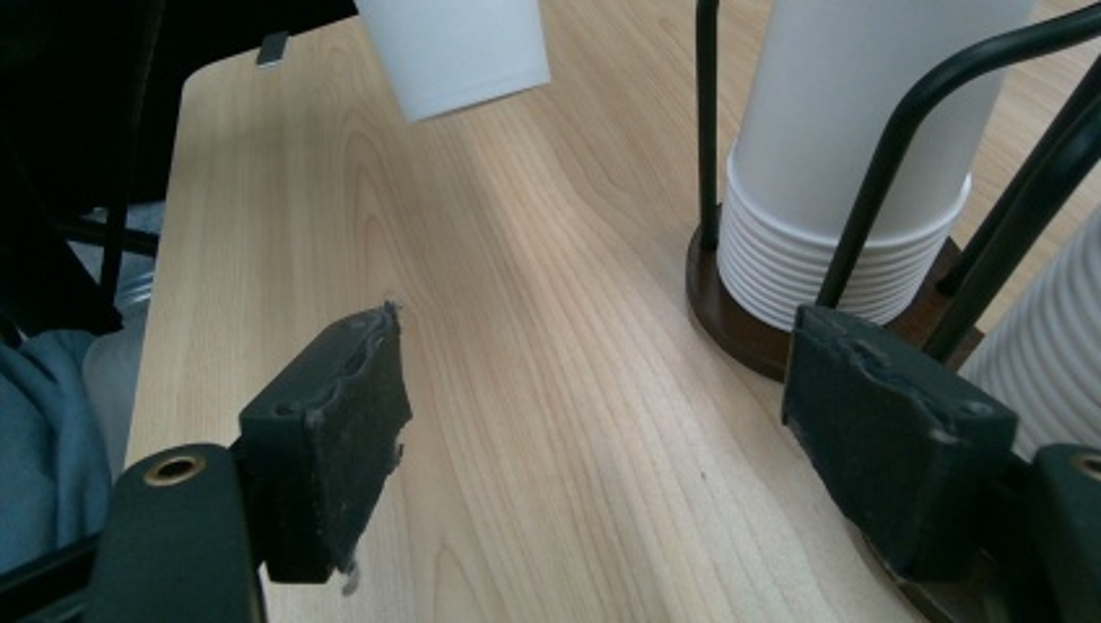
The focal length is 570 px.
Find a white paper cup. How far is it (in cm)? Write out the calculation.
Position in the image: (460, 48)
Opposite edges: (382, 61), (540, 35)
Size in pixels = sqrt((540 - 382)**2 + (61 - 35)**2) = 160 px
Physical size ~ 5.4 cm
Distance from the camera = focal length * physical size / size in pixels = 570 * 5.4 / 160 = 19.2 cm
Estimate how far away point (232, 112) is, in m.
0.41
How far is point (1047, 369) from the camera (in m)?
0.12
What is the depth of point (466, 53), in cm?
18.0
